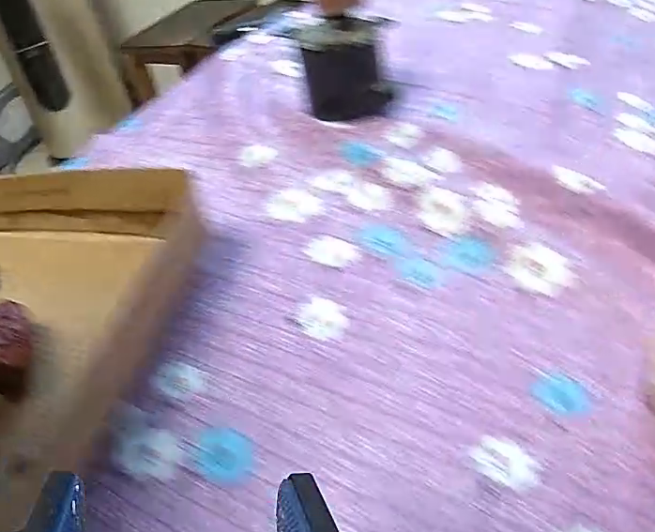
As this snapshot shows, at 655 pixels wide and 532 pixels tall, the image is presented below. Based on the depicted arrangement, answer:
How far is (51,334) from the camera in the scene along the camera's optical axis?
239mm

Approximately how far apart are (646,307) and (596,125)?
0.159 meters

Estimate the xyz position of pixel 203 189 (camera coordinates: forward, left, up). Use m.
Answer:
(0.327, 0.070, 0.045)

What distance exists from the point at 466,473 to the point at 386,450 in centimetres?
3.0

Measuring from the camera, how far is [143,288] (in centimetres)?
21.0

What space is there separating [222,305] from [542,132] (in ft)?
0.733

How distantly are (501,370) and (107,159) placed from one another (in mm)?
278

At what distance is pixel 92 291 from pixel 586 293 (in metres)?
0.227

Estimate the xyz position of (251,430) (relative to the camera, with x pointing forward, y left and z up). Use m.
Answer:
(0.207, 0.027, -0.061)

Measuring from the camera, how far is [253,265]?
27.6 centimetres

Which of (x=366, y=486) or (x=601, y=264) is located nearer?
(x=366, y=486)

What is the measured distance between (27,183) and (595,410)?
29.1cm

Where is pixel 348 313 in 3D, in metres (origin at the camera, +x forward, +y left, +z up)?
(0.246, -0.009, -0.020)

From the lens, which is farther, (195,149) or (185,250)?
(195,149)

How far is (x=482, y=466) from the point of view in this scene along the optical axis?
0.187 meters

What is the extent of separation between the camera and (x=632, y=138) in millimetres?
327

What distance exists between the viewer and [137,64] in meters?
1.461

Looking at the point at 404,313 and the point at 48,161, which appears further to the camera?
the point at 48,161

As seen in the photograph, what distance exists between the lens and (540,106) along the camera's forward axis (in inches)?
14.22

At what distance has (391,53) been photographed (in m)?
0.439

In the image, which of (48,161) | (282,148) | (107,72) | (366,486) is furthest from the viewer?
(48,161)

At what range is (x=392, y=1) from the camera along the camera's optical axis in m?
0.534

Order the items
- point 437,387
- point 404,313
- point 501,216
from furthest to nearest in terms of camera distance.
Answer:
1. point 501,216
2. point 404,313
3. point 437,387
